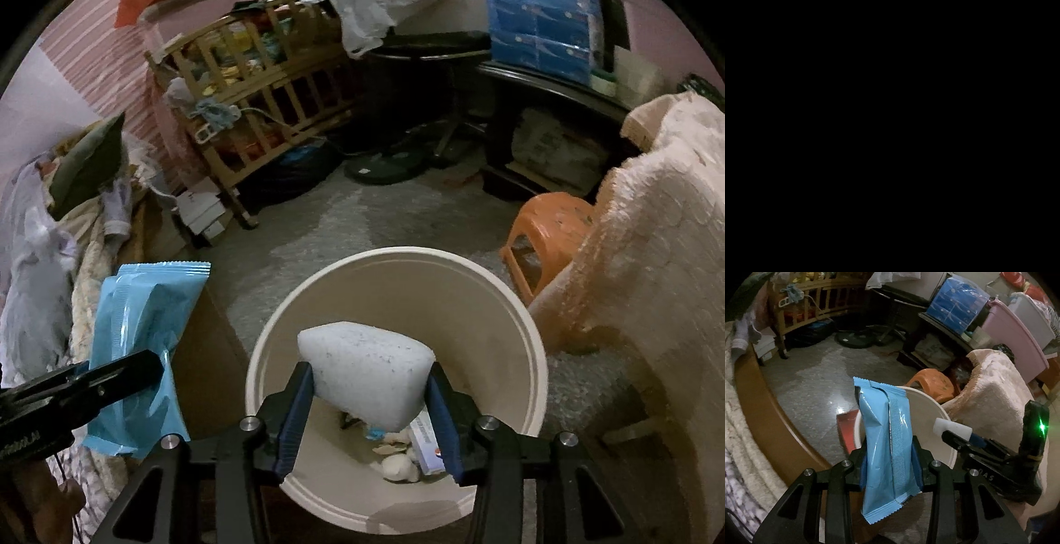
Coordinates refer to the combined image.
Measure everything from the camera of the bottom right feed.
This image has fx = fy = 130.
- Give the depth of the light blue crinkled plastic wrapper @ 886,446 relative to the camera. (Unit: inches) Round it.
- About 4 in.
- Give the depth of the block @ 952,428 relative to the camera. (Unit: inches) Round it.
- About 7 in.
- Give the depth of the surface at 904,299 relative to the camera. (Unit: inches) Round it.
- About 25 in.
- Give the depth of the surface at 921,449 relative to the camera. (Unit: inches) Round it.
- About 4 in.
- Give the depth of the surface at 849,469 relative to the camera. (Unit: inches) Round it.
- About 3 in.
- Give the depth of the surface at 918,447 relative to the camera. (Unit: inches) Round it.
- About 4 in.
